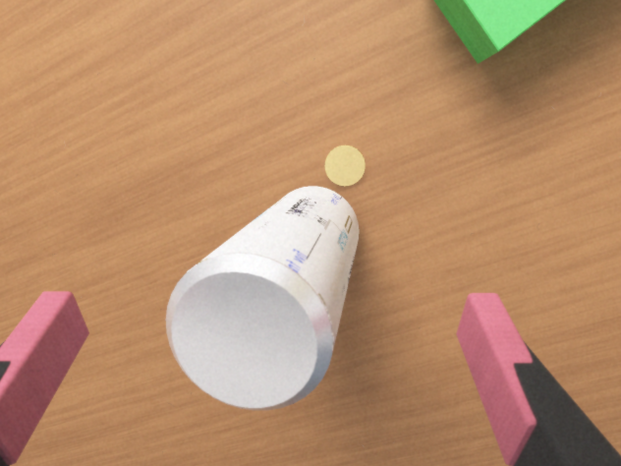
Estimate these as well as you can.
Query: What's the 3D distance the coin at x=345, y=165 to the spot at x=174, y=448?
Result: around 25cm
Query: Estimate how far from the lens the can at x=267, y=303 is.
Result: around 12cm
Query: How much distance separates the camera from the coin at x=345, y=165?
Result: around 24cm
